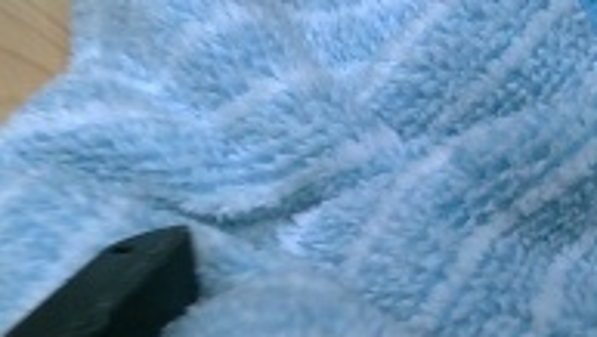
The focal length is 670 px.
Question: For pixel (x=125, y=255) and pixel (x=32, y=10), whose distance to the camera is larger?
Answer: Pixel (x=32, y=10)

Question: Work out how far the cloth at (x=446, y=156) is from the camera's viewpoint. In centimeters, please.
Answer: Approx. 10.1 cm

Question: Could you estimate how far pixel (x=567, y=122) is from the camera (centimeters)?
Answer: Approx. 9.6 cm

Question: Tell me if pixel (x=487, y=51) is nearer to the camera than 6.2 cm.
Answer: No

